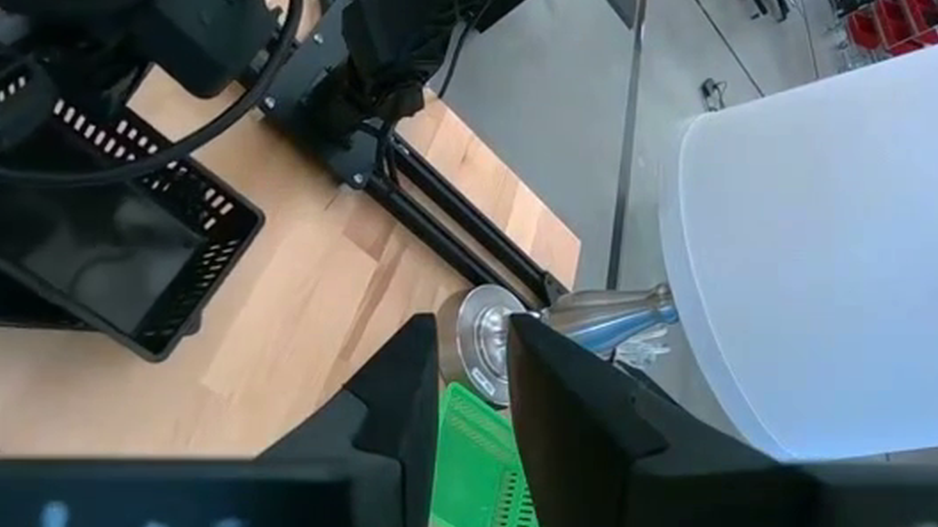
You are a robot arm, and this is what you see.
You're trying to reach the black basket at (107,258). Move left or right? left
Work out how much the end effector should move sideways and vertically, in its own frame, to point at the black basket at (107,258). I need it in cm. left 21.5 cm, down 8.0 cm
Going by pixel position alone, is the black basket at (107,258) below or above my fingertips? above
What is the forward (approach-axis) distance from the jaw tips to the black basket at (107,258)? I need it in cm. roughly 26.4 cm
